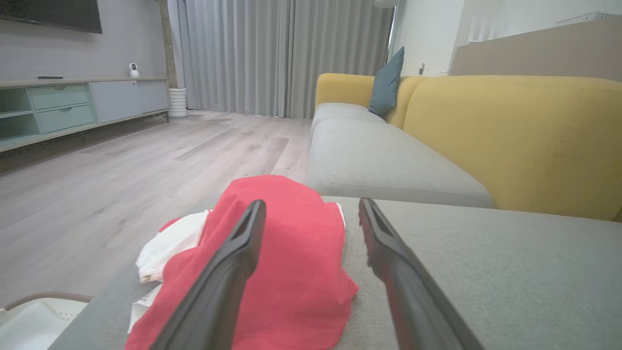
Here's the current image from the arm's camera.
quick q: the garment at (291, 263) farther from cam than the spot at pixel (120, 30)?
nope

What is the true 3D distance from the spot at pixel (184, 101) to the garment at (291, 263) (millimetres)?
3473mm

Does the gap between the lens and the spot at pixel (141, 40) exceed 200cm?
yep

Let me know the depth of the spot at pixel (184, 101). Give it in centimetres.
305.2cm

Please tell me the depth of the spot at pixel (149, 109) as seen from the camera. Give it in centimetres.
240.5cm

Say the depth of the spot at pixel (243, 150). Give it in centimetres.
197.2cm

